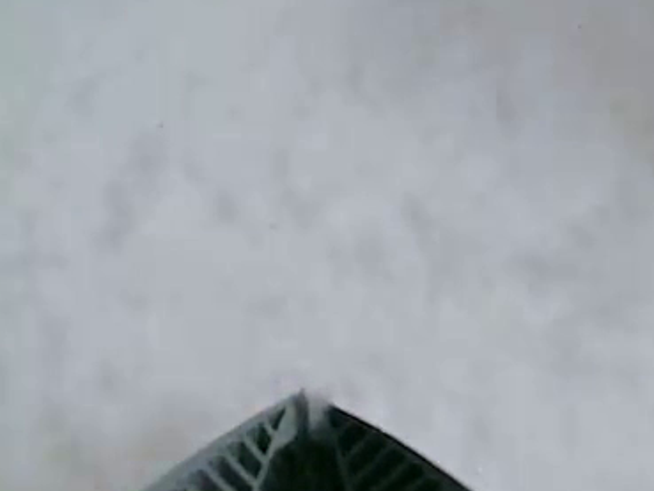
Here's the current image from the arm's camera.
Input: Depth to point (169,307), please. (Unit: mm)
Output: Roughly 161 mm
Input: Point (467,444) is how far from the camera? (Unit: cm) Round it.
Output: Roughly 14 cm
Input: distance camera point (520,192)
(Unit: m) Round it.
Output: Roughly 0.16 m
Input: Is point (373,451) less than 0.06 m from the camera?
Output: No
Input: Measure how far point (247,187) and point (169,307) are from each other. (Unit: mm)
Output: Roughly 29 mm
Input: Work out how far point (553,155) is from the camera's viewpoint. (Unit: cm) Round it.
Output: Roughly 16 cm
